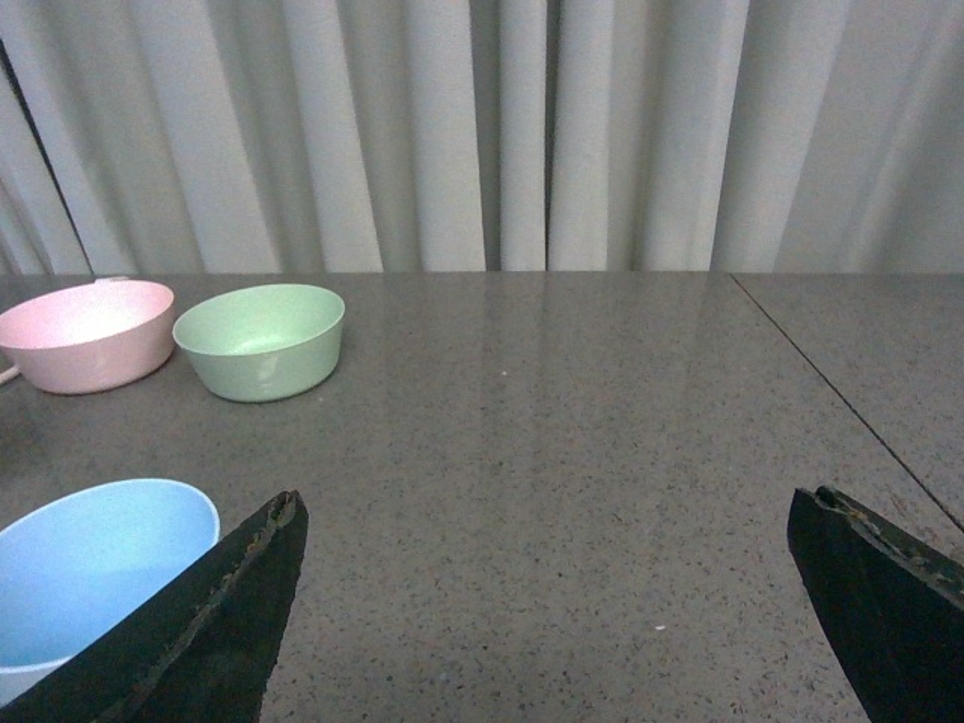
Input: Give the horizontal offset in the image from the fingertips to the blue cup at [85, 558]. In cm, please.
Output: Left 16 cm.
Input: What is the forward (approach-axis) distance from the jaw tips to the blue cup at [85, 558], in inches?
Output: 3 in.
